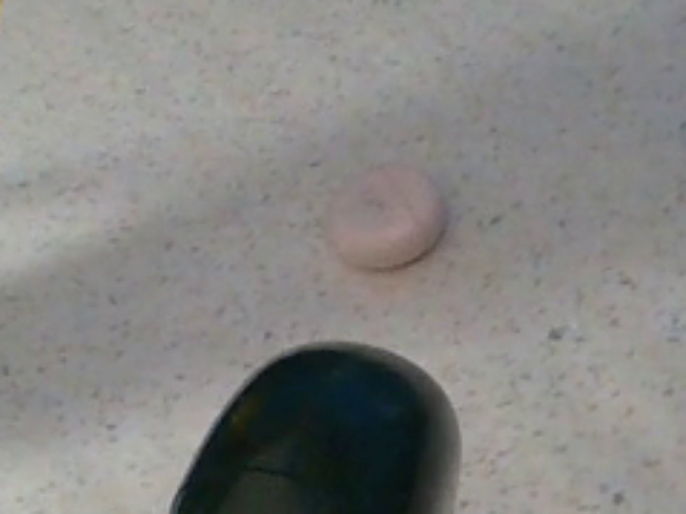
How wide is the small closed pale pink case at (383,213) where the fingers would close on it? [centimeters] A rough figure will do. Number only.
5

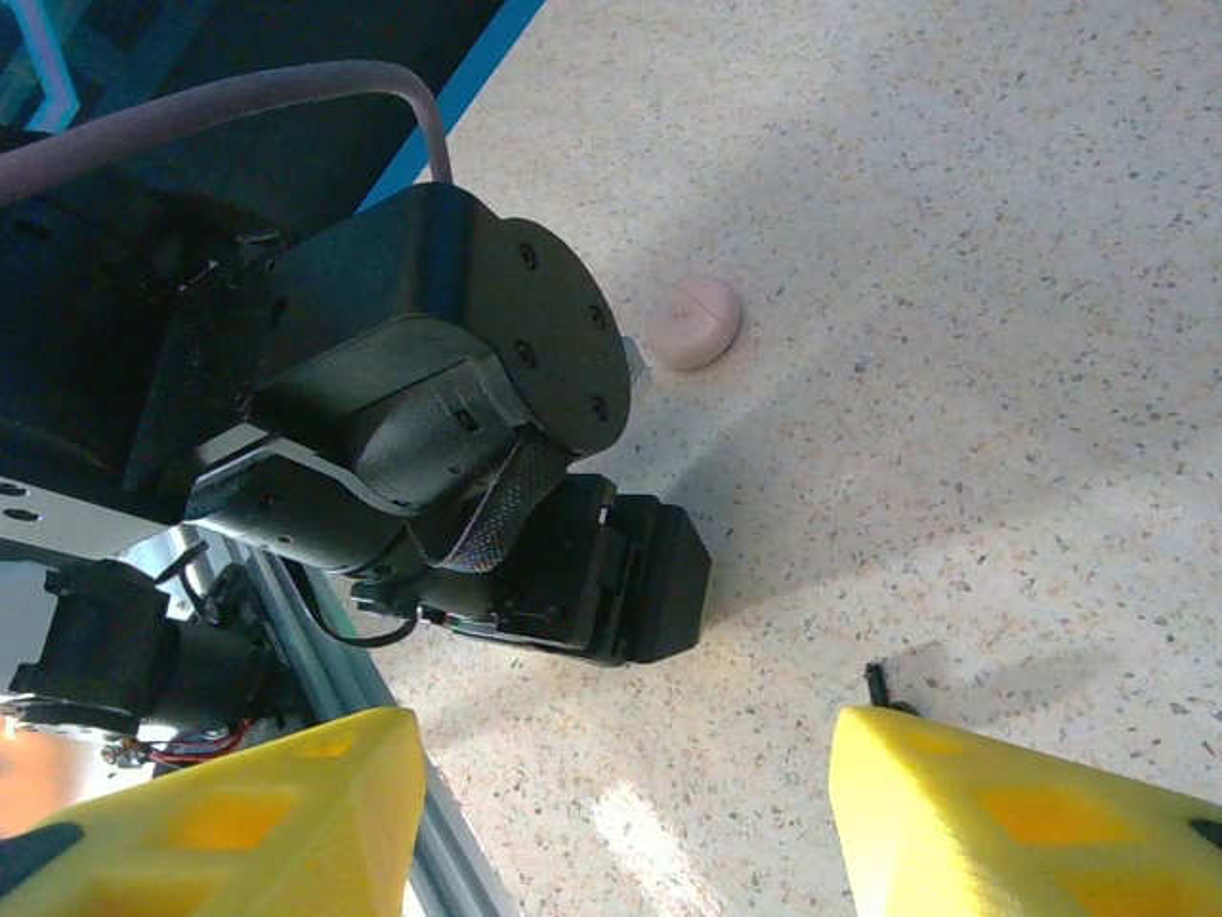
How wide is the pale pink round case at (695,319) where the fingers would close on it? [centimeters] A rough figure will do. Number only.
5

